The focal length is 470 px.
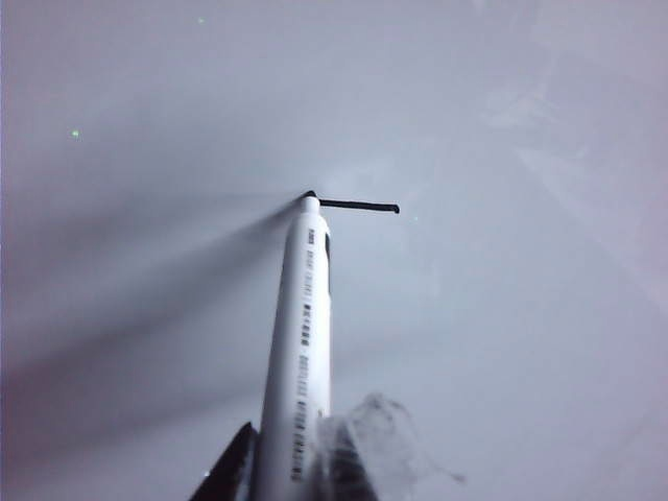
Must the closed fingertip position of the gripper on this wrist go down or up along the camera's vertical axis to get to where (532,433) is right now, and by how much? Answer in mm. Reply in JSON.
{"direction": "down", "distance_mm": 48}

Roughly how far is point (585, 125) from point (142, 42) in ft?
0.49

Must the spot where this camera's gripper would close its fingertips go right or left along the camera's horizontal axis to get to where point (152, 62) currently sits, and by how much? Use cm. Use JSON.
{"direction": "left", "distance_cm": 5.6}

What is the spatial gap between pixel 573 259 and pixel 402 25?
103mm

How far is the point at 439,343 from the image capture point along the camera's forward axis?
0.20m

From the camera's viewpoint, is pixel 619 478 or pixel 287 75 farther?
pixel 619 478

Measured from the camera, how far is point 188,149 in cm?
17.7

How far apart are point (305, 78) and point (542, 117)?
0.265ft

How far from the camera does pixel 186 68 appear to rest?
0.17 metres

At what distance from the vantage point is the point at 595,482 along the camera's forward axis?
0.23 metres

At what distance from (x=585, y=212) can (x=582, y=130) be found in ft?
0.10

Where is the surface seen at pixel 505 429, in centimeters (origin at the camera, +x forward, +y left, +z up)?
(21.8, -7.6, -8.2)

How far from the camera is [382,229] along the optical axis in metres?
0.18

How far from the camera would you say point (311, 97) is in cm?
16.8

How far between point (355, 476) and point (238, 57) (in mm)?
140

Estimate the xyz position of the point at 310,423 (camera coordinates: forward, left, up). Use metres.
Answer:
(0.094, 0.006, -0.034)

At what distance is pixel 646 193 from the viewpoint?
0.16 metres

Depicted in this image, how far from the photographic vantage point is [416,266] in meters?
0.19

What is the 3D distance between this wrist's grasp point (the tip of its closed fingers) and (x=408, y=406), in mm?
132

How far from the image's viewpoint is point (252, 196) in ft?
0.60

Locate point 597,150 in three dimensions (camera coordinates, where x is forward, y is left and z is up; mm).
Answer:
(159, -86, 33)

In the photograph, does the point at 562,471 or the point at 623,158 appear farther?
the point at 562,471

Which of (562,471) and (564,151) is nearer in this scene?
(564,151)

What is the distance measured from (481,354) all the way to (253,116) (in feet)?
0.44

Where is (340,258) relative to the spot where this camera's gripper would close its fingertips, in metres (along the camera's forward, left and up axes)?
(0.094, -0.009, 0.033)
